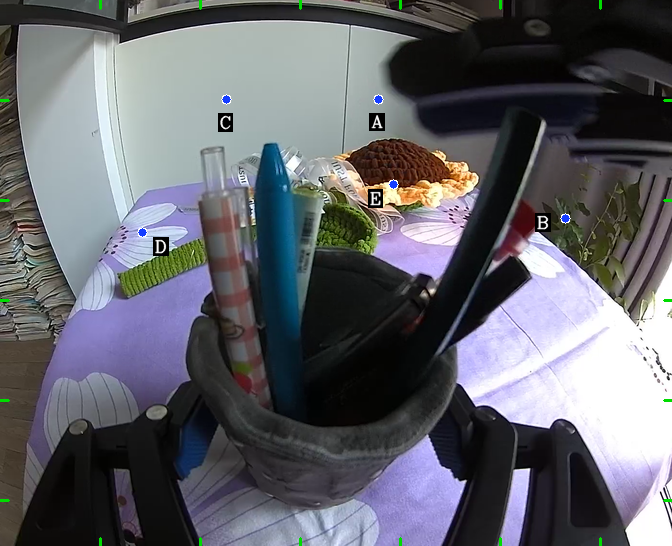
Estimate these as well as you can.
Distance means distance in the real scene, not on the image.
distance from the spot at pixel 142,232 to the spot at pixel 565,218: 30 in
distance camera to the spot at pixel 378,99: 24 in
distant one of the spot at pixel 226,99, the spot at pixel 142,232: the spot at pixel 226,99
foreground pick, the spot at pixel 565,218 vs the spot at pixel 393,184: the spot at pixel 393,184
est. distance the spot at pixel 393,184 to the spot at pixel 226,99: 18 in
